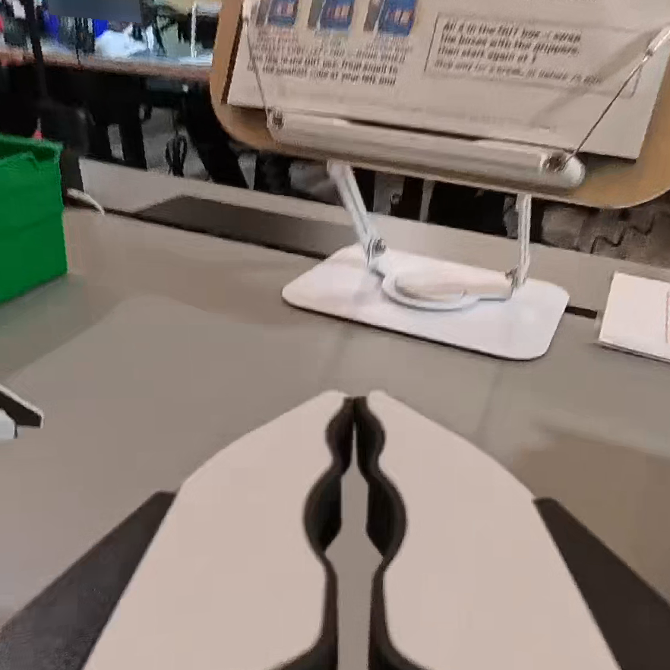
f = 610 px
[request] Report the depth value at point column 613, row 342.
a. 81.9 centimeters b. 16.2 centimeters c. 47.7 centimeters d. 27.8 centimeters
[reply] c.
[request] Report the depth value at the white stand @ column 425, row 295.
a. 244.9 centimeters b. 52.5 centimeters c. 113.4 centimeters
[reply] b.
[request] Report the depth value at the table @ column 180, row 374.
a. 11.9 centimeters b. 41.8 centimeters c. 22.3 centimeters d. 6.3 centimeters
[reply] b.
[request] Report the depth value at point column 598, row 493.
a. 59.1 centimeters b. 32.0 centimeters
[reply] b.
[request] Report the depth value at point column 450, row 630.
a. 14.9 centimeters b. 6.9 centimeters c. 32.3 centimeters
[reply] b.
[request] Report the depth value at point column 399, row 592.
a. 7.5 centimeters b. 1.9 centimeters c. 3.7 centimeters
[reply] a.
